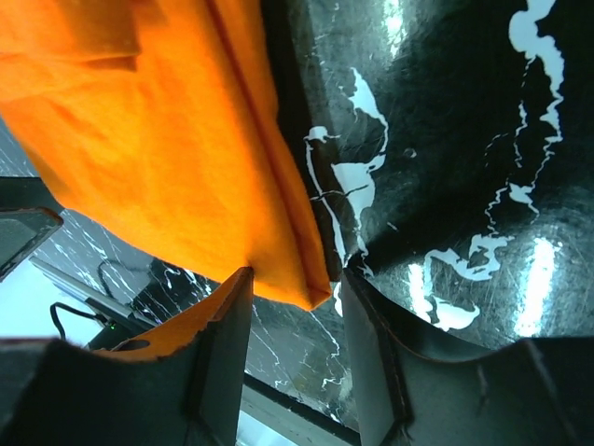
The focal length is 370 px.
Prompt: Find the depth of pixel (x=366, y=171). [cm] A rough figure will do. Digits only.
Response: 11

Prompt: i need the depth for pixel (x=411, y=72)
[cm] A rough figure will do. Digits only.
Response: 8

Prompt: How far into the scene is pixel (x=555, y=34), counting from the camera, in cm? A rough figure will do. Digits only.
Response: 7

